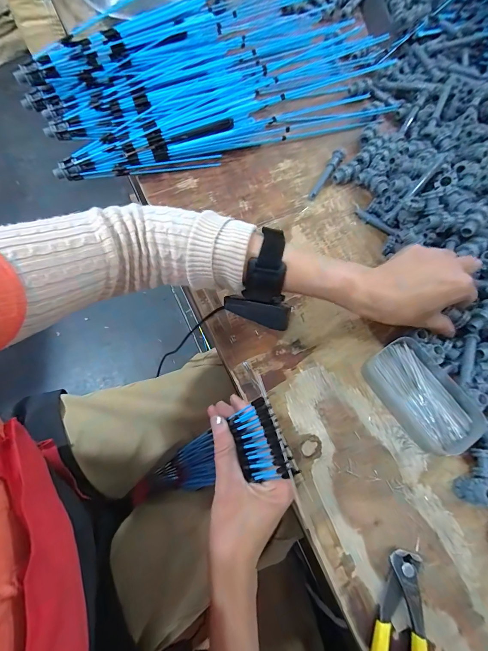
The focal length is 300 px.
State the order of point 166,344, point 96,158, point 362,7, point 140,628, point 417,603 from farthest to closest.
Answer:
point 166,344 → point 362,7 → point 96,158 → point 140,628 → point 417,603

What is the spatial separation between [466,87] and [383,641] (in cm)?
71.1

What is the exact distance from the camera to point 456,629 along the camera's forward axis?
0.27 metres

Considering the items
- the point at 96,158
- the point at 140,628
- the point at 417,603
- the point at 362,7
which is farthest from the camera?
the point at 362,7

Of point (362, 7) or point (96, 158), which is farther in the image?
point (362, 7)

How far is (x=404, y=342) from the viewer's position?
0.34 m

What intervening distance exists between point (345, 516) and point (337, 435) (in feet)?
0.25

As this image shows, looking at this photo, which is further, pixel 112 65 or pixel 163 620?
pixel 112 65

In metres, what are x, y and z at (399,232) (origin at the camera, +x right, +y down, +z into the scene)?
(0.204, -0.122, 0.395)

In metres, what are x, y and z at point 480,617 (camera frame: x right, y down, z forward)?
(0.217, 0.268, 0.277)

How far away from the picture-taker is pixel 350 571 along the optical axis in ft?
0.93

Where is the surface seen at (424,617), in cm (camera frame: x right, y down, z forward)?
(16.2, 26.2, 27.0)

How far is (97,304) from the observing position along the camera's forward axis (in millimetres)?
1198

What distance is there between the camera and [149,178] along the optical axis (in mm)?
452

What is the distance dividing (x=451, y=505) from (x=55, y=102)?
742 mm

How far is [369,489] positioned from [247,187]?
0.42 meters

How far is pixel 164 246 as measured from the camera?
0.27m

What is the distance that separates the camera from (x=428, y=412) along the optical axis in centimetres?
31.5

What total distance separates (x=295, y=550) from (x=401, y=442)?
2.534 ft

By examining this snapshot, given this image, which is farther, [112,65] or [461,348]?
[112,65]

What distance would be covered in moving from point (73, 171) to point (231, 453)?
425 mm

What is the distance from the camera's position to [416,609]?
266 mm

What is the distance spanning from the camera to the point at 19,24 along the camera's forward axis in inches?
70.20
